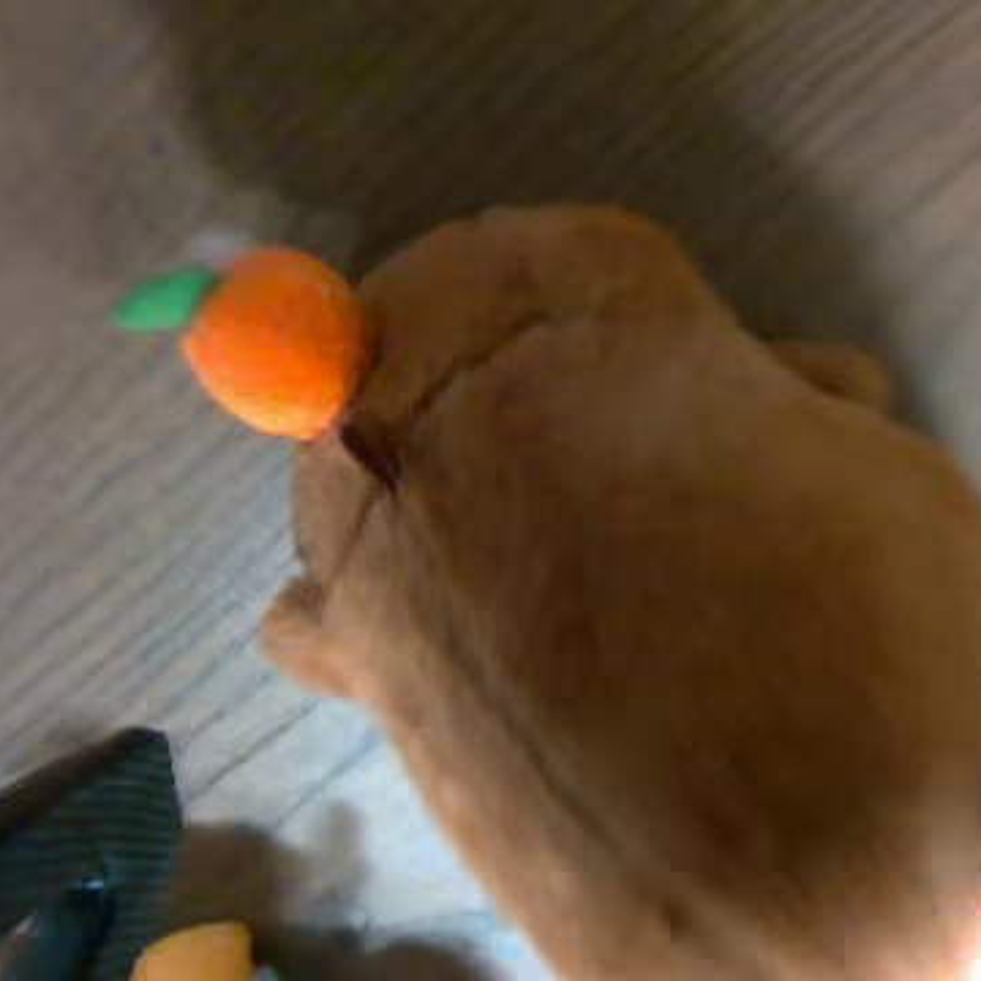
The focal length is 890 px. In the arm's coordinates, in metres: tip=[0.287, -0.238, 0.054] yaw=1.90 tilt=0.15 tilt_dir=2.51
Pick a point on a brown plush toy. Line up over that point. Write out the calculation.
Brown plush toy: at (666, 600)
Going straight down, the gripper lands at: (573, 811)
Offset right in the picture ~ 0.009 m
Offset up in the picture ~ 0.026 m
Picture right, in the arm's axes = (cos(yaw), sin(yaw)) = (cos(1.90), sin(1.90)) = (-0.323, 0.946)
Picture up, in the arm's axes = (-sin(yaw), cos(yaw)) = (-0.946, -0.323)
Move = offset right * picture right + offset up * picture up = 0.009 * (-0.323, 0.946) + 0.026 * (-0.946, -0.323) = (-0.028, 0.000) m
Target = tip + move = (0.287, -0.238) + (-0.028, 0.000) = (0.259, -0.238) m
Distance to move = sqrt((-0.028)**2 + 0.000**2) = 0.028 m
Lined up before the move (within 0.02 m)? 0.028 >= 0.02, so no
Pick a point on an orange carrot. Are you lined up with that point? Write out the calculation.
Orange carrot: at (276, 339)
Going straight down, the gripper lands at: (573, 811)
Offset right in the picture ~ -0.029 m
Offset up in the picture ~ 0.048 m
Picture right, in the arm's axes = (cos(yaw), sin(yaw)) = (cos(1.90), sin(1.90)) = (-0.323, 0.946)
Picture up, in the arm's axes = (-sin(yaw), cos(yaw)) = (-0.946, -0.323)
Move = offset right * picture right + offset up * picture up = -0.029 * (-0.323, 0.946) + 0.048 * (-0.946, -0.323) = (-0.036, -0.043) m
Target = tip + move = (0.287, -0.238) + (-0.036, -0.043) = (0.251, -0.281) m
Distance to move = sqrt((-0.036)**2 + (-0.043)**2) = 0.056 m
Lined up (within 0.02 m)? 0.056 >= 0.02, so no
